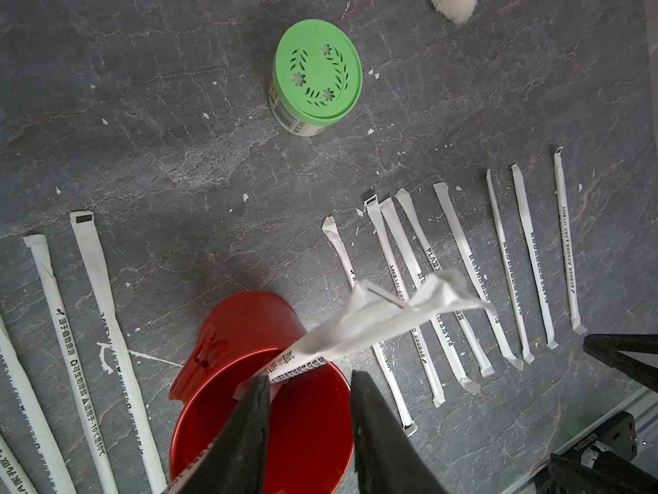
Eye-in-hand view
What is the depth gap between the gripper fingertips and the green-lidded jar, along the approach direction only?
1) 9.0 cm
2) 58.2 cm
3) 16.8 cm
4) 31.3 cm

3)

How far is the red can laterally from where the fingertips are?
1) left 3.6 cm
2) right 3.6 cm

1)

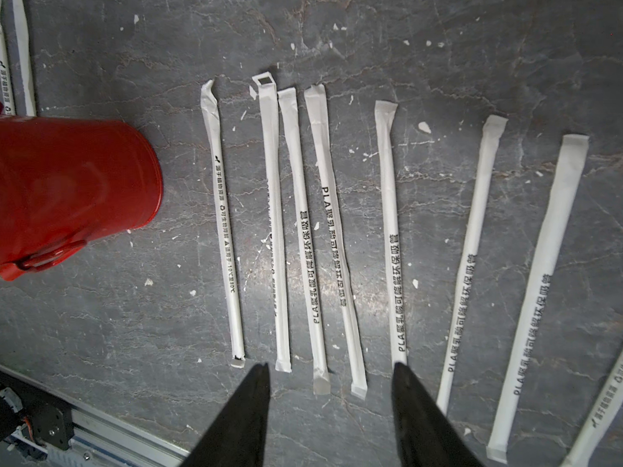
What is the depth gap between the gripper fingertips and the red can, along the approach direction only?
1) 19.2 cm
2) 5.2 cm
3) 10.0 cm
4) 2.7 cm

3)

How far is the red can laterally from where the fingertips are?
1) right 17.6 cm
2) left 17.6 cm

2)

